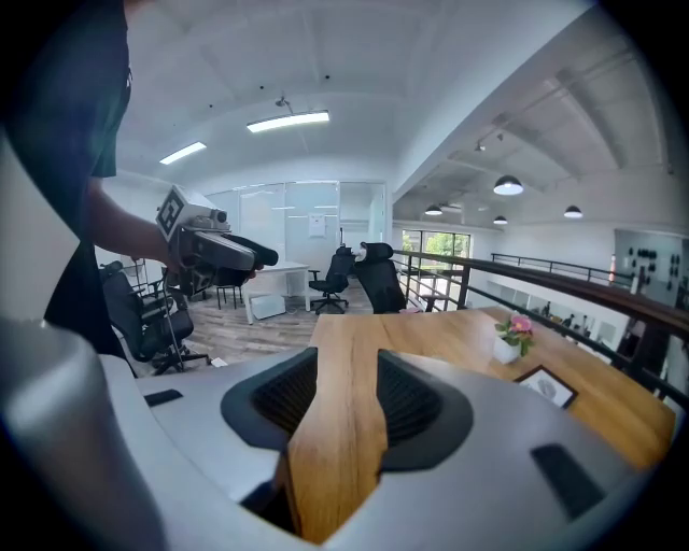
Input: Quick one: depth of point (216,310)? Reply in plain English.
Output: The depth is 7.7 ft.
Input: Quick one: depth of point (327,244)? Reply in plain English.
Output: The depth is 10.3 ft.
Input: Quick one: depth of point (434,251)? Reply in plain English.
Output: The depth is 19.2 ft.
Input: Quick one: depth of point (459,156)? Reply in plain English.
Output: The depth is 9.9 ft.
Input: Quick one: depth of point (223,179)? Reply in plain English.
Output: The depth is 9.4 ft.
